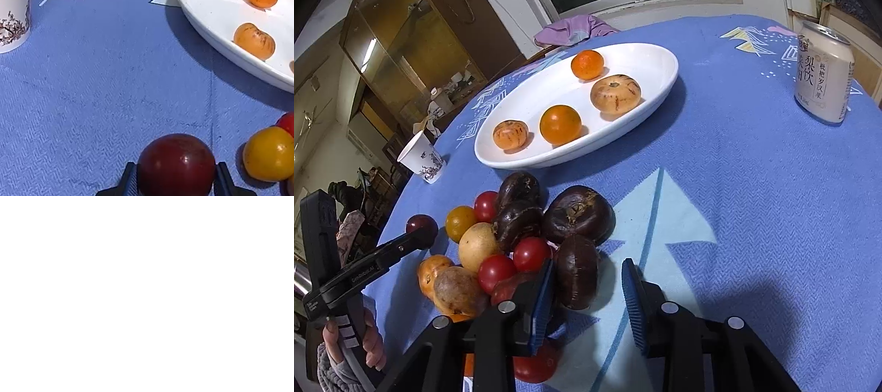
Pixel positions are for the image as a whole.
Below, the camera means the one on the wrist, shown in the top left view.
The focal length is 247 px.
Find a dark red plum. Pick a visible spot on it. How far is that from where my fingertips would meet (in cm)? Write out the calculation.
Where the fingertips would meet: at (174, 173), depth ≈ 13.1 cm
Dark red plum: at (176, 173), depth ≈ 10.4 cm
Forward = object depth − fingertip depth = 10.4 − 13.1 = -2.7 cm
Right of the fingertips ≈ 0.1 cm
Down from the fingertips ≈ -0.7 cm
Total distance = √(forward² + right² + down²) = √((-2.7)² + 0.1² + (-0.7)²) = 2.8 cm
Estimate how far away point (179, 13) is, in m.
0.269
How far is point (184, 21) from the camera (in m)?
0.261
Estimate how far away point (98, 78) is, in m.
0.186
